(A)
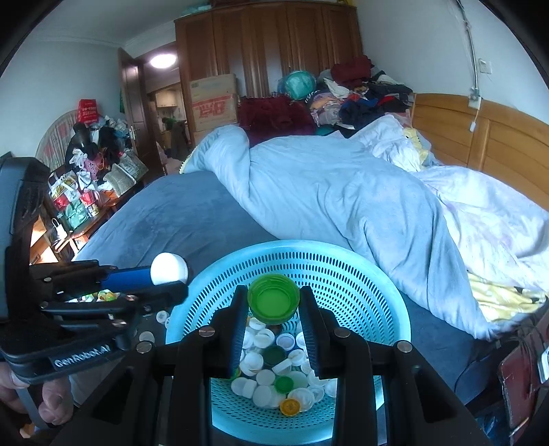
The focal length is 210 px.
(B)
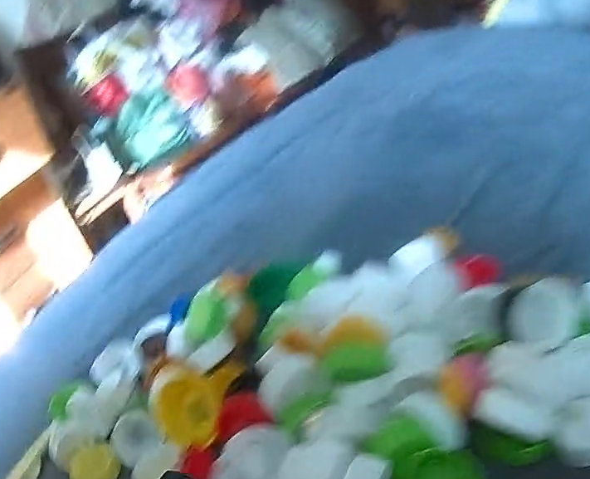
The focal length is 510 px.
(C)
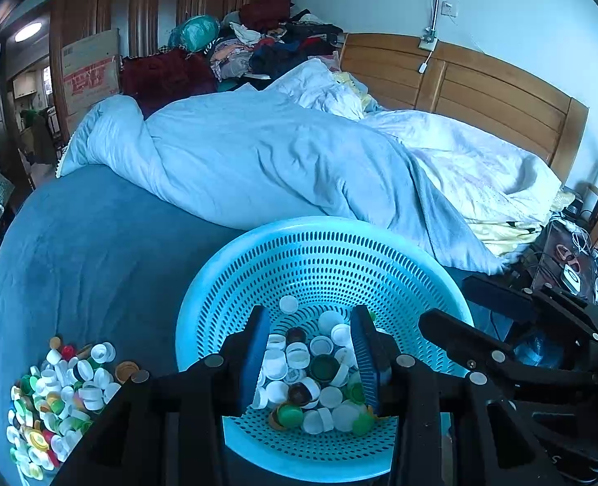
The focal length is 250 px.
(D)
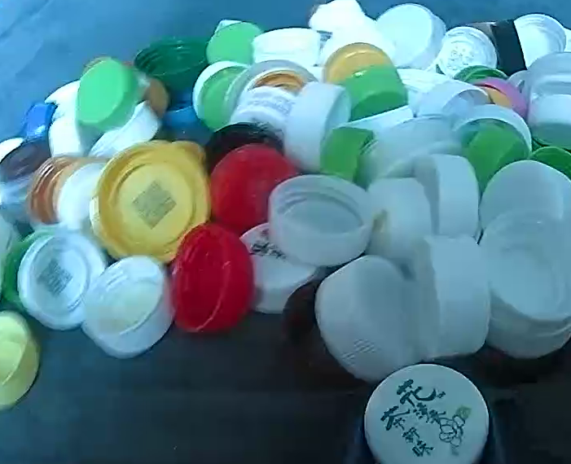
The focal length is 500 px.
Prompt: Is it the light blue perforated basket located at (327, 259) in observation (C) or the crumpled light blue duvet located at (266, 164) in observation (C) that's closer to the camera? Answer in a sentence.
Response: For the light blue perforated basket located at (327, 259) in observation (C) versus the crumpled light blue duvet located at (266, 164) in observation (C), closer to the camera is the light blue perforated basket.

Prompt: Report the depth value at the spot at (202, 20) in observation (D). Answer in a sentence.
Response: From the lens, the spot at (202, 20) in observation (D) is about 0.34 m away.

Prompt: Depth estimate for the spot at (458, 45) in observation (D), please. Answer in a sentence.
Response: Judging by eye, the spot at (458, 45) in observation (D) is 0.21 m from the camera.

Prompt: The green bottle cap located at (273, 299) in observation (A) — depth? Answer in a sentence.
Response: The estimated depth of the green bottle cap located at (273, 299) in observation (A) from the camera is 0.12 m.

